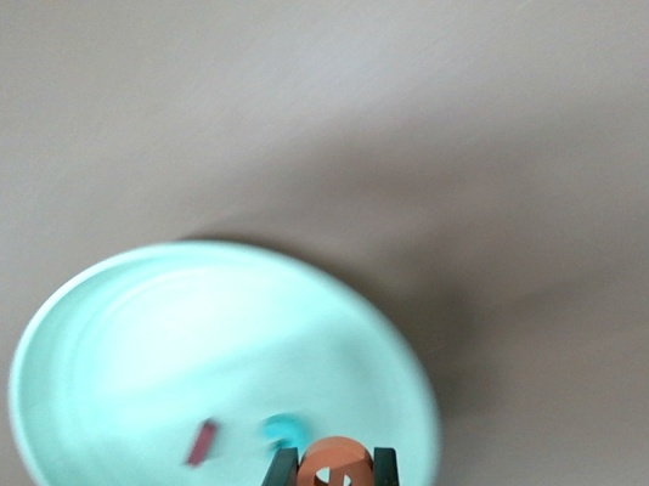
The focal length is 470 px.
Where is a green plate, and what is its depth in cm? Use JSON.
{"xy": [171, 337], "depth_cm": 22.1}
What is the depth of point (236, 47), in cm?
18.5
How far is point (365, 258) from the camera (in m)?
0.21
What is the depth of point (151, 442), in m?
0.24
